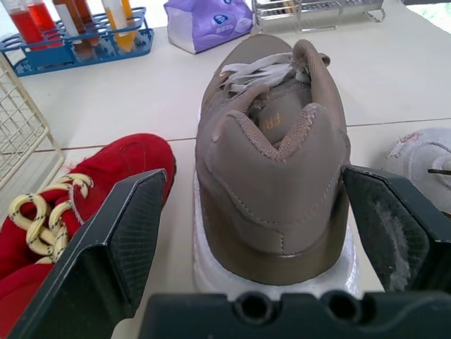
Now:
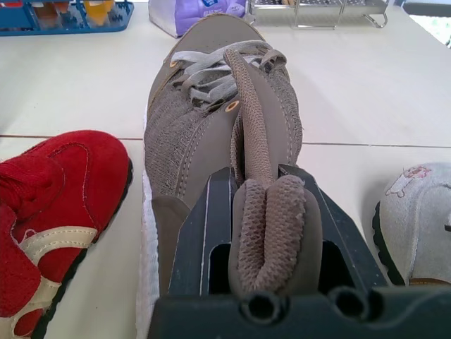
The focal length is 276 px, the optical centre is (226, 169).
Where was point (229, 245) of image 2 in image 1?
moved
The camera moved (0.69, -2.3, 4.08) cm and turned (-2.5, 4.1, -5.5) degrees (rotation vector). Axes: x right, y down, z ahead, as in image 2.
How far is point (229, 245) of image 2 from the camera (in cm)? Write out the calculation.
Same point in image 1: it moved, so can't triangulate
Depth by eye ≈ 6.0 cm
